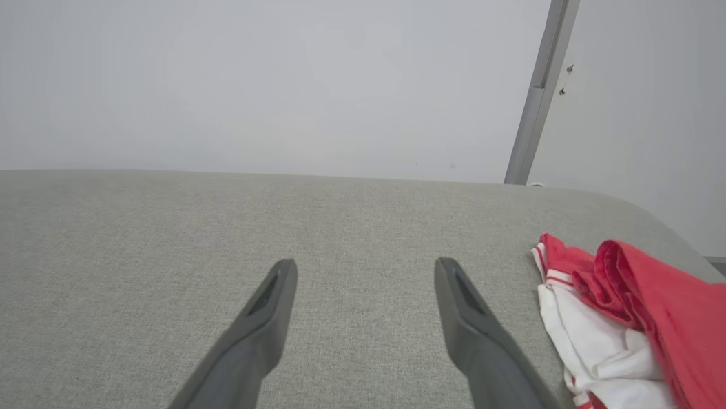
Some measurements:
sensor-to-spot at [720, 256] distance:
83.3cm.
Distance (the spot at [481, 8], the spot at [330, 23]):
23.4cm.
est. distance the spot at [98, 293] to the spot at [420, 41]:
53.5cm.
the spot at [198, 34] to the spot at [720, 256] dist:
127.1cm.
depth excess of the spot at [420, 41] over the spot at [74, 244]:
22.6cm.
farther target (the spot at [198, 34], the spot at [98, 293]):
The spot at [198, 34].
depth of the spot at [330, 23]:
54.1cm.
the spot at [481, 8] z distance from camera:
52.6cm.
